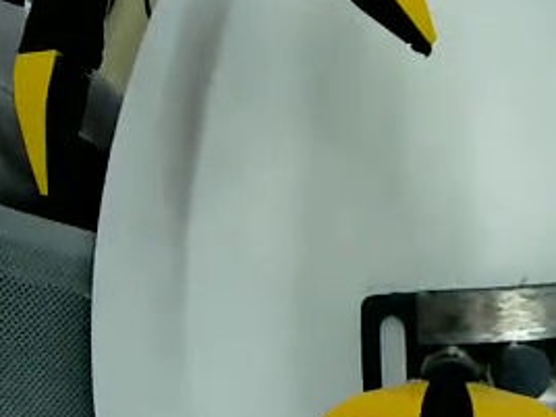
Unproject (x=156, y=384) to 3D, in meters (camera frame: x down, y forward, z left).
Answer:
(0.101, 0.239, 0.078)

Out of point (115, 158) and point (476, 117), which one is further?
point (115, 158)

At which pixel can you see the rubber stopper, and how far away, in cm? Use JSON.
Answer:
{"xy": [455, 368], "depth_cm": 12.2}

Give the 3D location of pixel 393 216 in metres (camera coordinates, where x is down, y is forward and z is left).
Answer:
(0.004, 0.209, -0.056)

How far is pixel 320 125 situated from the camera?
0.239 m

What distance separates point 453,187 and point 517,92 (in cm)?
6.5

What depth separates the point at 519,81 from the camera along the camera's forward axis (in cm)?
20.1

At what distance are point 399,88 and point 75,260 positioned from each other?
9.46 inches

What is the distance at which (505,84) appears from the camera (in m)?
0.204

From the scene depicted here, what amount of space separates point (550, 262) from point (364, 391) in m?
0.107

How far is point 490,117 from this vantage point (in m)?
0.202

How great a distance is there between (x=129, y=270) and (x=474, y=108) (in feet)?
0.734

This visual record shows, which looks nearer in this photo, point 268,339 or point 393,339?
point 393,339

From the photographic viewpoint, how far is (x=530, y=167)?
7.41 inches

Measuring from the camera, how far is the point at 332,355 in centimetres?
20.4

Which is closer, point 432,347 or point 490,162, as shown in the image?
point 432,347

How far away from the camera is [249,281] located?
231mm

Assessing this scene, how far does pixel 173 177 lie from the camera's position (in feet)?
0.884
